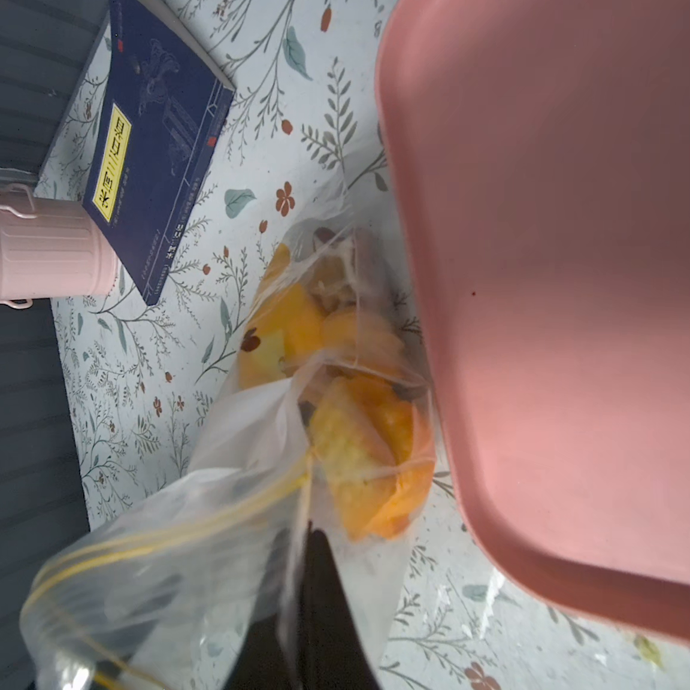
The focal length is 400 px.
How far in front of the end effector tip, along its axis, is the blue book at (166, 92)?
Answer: 24.4 centimeters
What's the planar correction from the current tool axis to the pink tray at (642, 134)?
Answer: 9.7 centimeters right, 8.2 centimeters up
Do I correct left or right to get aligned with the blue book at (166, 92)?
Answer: left
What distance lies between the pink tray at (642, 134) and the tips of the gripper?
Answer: 14.4 centimeters
